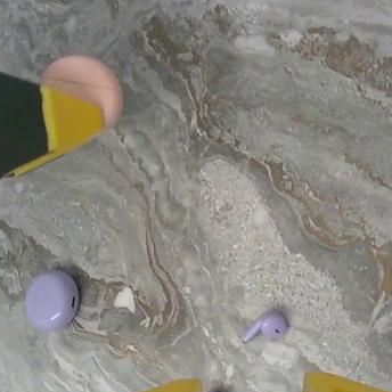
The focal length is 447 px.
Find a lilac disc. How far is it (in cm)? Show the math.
Location: (54, 301)
Opposite edges: (52, 270), (52, 330)
Size in pixels = 330 - 270 = 60 px
True size ≈ 4.7 cm
Distance = focal length * true size / size in pixels = 447 * 4.7 / 60 = 35.0 cm
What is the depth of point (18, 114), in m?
0.22
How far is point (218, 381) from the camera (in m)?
0.30
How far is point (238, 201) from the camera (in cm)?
31.9
